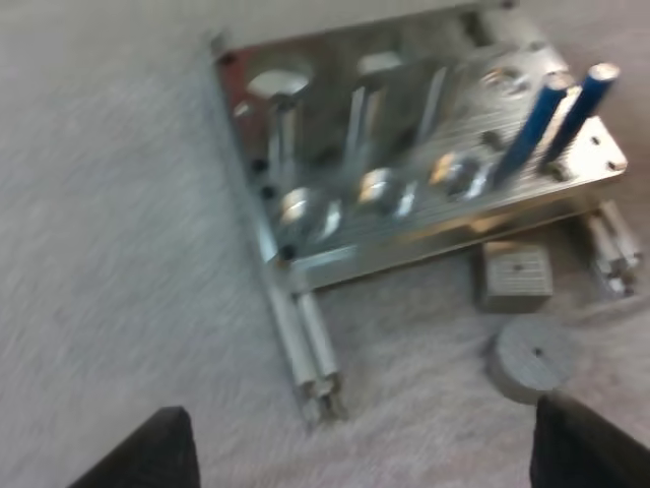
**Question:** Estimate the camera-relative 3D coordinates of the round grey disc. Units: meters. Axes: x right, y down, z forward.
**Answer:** (0.115, 0.057, 0.365)

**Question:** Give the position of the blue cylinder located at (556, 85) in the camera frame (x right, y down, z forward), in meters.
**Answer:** (0.132, -0.102, 0.376)

